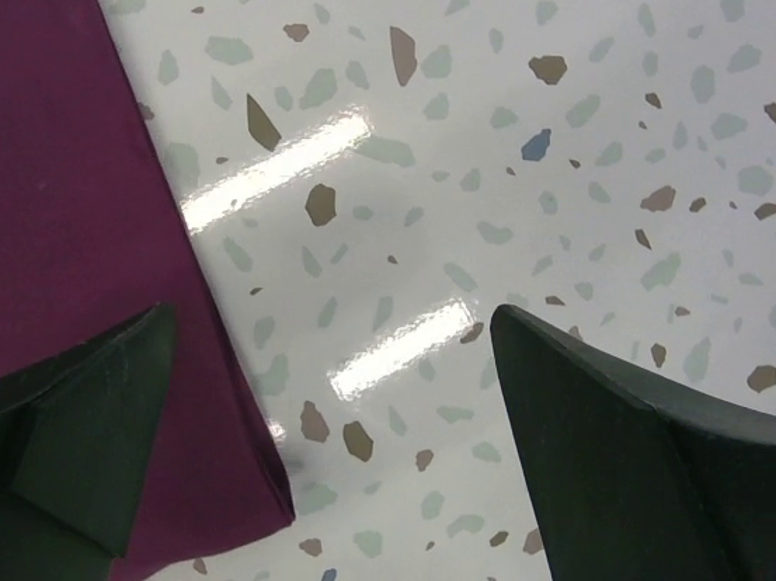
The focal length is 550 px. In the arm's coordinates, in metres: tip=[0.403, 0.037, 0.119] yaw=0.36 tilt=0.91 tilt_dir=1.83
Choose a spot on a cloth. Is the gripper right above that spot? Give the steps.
Cloth: at (32, 230)
Spot straight below the gripper: (306, 298)
Gap right in the picture: about -0.117 m
Gap up in the picture: about 0.029 m
Picture right, in the arm's axes = (cos(yaw), sin(yaw)) = (cos(0.36), sin(0.36)) = (0.936, 0.352)
Picture up, in the arm's axes = (-sin(yaw), cos(yaw)) = (-0.352, 0.936)
Move = gap right * picture right + gap up * picture up = -0.117 * (0.936, 0.352) + 0.029 * (-0.352, 0.936) = (-0.120, -0.014) m
New position = tip + move = (0.403, 0.037) + (-0.120, -0.014) = (0.283, 0.023) m
Length of the move = sqrt((-0.120)^2 + (-0.014)^2) = 0.121 m
Lined up (within 0.02 m)? 0.121 >= 0.02, so no
